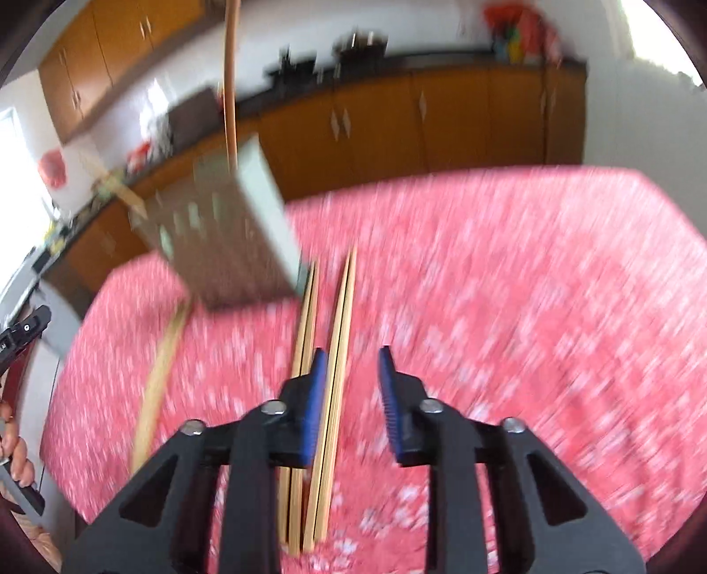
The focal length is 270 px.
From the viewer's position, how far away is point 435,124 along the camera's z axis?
45.26 inches

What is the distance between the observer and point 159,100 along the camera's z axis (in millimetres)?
1353

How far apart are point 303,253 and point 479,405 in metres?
0.250

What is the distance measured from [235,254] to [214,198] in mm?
55

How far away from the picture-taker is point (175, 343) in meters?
0.267

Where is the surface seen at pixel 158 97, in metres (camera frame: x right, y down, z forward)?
(-1.535, -1.492, 1.330)

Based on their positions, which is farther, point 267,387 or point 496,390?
point 267,387

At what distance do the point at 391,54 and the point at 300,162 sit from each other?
942 millimetres

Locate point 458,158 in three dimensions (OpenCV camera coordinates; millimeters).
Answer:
(572, -694, 1284)

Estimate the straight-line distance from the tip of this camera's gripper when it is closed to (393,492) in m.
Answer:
0.094

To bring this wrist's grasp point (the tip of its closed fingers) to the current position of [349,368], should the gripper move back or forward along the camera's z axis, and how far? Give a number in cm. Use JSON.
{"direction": "forward", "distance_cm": 7.5}

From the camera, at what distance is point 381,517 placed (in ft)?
0.401

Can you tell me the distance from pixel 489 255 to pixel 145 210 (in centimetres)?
32.4

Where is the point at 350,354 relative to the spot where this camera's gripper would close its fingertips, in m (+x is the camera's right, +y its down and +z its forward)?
(-0.003, 0.017, 0.083)

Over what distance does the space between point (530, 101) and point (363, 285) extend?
1556 millimetres

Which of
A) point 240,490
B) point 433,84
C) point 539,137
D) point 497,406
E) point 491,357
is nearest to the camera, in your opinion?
point 240,490

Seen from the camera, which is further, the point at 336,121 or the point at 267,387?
the point at 336,121

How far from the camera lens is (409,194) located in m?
0.360

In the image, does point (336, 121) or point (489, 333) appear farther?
point (336, 121)

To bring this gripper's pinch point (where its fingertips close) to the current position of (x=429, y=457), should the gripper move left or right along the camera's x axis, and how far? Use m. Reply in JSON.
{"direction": "right", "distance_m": 0.021}

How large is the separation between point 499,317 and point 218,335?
0.271 metres

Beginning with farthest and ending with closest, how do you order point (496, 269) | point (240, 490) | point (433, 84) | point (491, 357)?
point (433, 84) > point (496, 269) > point (491, 357) > point (240, 490)

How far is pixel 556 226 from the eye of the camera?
0.253 metres

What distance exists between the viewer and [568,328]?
0.170 metres

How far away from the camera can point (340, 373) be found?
20.0 cm

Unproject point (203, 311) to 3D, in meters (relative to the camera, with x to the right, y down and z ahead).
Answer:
(-0.182, 0.030, 0.295)

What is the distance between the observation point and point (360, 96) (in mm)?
1052
